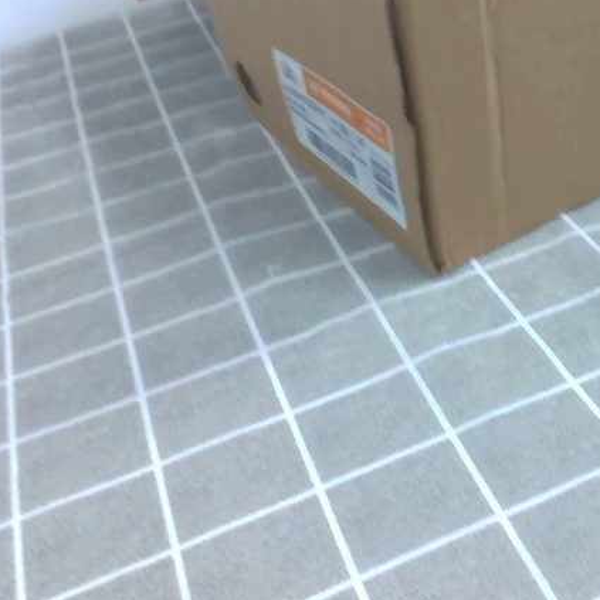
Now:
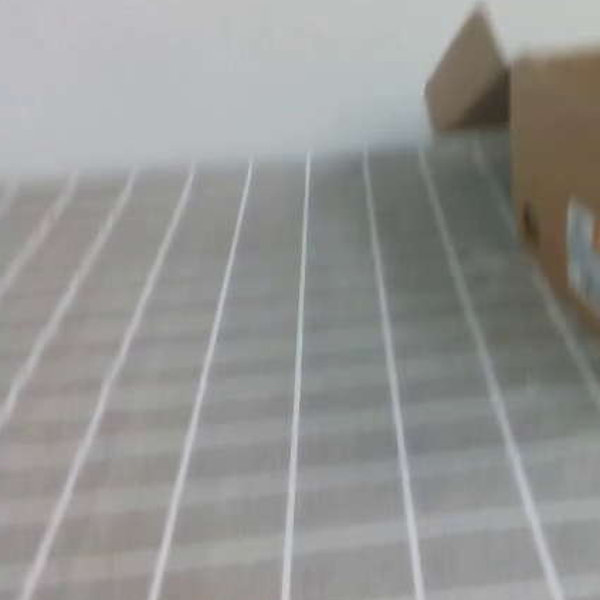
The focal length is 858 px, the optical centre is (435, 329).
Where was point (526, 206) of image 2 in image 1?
[239, 67]
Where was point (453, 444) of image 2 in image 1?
[193, 352]
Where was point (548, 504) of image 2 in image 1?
[302, 394]
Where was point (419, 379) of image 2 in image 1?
[148, 285]
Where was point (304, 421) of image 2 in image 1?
[18, 363]
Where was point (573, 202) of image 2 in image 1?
[277, 54]
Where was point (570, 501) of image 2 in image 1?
[325, 385]
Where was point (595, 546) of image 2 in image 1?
[353, 427]
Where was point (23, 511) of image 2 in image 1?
out of view
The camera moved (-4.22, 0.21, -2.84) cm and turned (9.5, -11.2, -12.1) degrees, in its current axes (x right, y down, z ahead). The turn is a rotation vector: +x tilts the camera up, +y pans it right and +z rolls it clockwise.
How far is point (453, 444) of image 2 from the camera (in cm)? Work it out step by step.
Match in image 1: (193, 352)
Lens distortion: small
Corrected for the turn = (193, 352) rotated by (-9.5, 11.2, 12.1) degrees = (349, 459)
Shift in x = 349 - 453 = -104 px
Pixels from centre = 349 - 435 = -86 px
Depth = (focal length * move right - pixels from centre * move ahead) / shift = (858 * (-4.22) - (-86) * (-2.84)) / (-104) = (-3620.76 - 244.24) / (-104) = -3865 / (-104) = 37.2 cm
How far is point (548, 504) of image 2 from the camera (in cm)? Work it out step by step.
Match in image 1: (302, 394)
Lens distortion: small
Corrected for the turn = (302, 394) rotated by (-9.5, 11.2, 12.1) degrees = (443, 526)
Shift in x = 443 - 548 = -105 px
Pixels from centre = 443 - 435 = 8 px
Depth = (focal length * move right - pixels from centre * move ahead) / shift = (858 * (-4.22) - 8 * (-2.84)) / (-105) = (-3620.76 - (-22.72)) / (-105) = -3598.04 / (-105) = 34.3 cm
